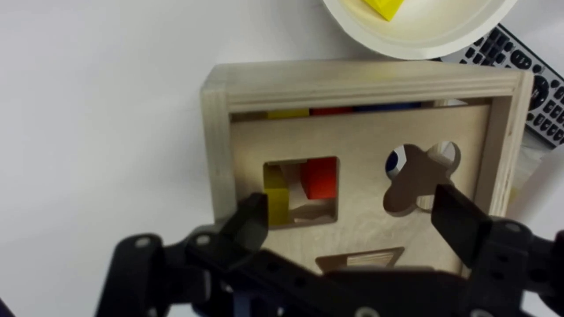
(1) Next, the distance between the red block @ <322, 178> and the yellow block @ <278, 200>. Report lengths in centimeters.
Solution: approximately 2.5 centimeters
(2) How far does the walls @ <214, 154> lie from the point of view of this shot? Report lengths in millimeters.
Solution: approximately 131 millimeters
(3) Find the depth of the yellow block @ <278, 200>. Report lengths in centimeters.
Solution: approximately 16.1 centimeters
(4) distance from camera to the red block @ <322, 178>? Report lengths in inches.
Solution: approximately 6.5 inches
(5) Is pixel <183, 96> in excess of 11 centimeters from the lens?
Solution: yes
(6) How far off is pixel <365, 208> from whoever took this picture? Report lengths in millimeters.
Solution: approximately 160 millimeters
